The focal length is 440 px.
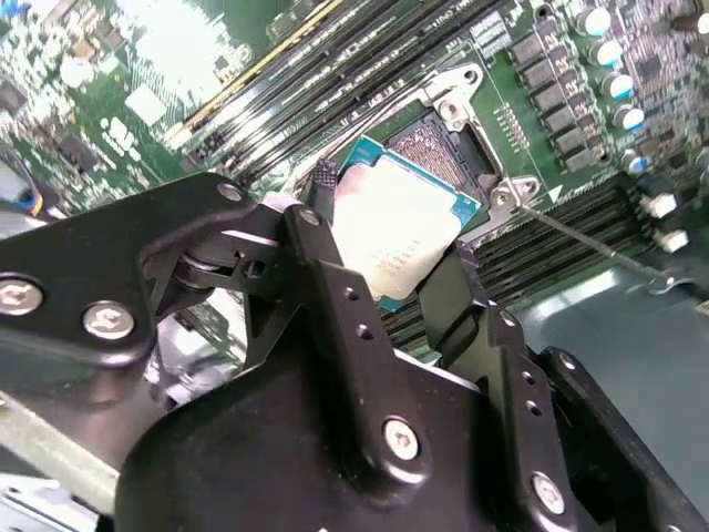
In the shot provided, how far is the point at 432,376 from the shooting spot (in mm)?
88

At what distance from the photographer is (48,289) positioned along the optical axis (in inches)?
2.37

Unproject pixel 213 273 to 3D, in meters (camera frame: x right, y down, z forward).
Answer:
(-0.032, 0.002, 0.100)

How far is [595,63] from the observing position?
16.5cm

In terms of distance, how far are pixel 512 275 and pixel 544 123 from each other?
0.074 meters

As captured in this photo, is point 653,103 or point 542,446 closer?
point 542,446

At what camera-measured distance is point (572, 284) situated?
0.722 ft

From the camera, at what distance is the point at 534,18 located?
0.160 meters

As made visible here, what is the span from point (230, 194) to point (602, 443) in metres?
0.099

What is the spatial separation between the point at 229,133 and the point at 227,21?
4.2 cm

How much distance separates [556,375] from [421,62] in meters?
0.123

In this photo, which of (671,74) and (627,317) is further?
(627,317)

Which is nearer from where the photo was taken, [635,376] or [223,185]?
[223,185]

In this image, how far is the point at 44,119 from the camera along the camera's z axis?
0.187 meters

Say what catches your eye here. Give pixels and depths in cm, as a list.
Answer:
- open socket [448,150]: 18.5 cm

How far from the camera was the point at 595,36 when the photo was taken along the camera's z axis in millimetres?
161

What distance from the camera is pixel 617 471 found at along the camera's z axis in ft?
0.287

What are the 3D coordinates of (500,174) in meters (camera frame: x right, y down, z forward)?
(0.064, -0.039, 0.191)
